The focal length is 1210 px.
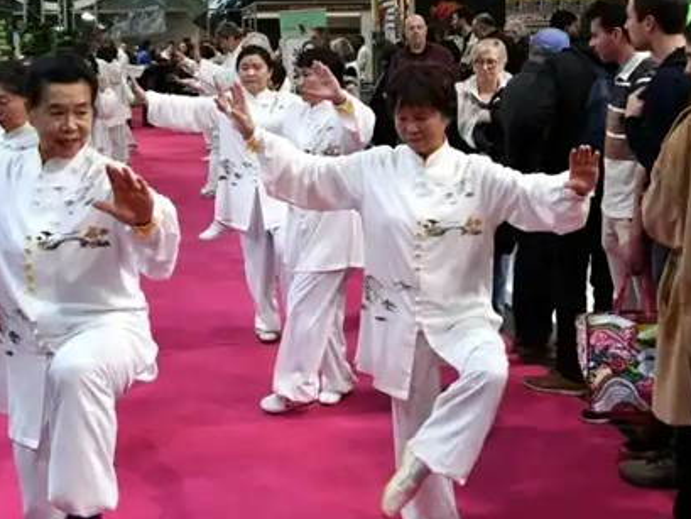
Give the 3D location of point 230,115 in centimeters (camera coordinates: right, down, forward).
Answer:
(-34, -43, 358)

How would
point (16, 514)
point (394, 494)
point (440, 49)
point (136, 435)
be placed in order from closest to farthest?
point (394, 494) < point (16, 514) < point (136, 435) < point (440, 49)

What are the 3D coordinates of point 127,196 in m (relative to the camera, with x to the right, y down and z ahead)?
(-0.50, -0.14, 2.75)

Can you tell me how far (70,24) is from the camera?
10600 millimetres

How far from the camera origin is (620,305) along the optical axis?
4.87 meters

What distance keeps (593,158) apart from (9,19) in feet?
25.7

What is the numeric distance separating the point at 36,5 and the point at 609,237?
5.12 m

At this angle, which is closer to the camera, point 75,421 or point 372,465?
point 75,421

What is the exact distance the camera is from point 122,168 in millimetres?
2755

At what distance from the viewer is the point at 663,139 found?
364cm

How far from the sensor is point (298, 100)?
589 centimetres

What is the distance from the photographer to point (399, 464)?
3556 mm

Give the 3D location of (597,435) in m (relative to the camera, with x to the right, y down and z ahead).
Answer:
(0.98, 0.68, 4.72)

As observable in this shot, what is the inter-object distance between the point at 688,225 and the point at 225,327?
13.2 feet

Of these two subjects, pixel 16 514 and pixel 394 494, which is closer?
pixel 394 494

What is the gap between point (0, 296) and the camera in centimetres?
297

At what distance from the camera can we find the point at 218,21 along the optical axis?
24075mm

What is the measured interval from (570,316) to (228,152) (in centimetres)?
216

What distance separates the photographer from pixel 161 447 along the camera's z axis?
4.73 m

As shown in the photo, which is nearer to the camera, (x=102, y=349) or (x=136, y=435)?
(x=102, y=349)

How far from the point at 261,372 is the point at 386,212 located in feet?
8.30

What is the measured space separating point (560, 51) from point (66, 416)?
9.83ft

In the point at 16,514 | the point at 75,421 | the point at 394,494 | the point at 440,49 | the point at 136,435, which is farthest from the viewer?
the point at 440,49
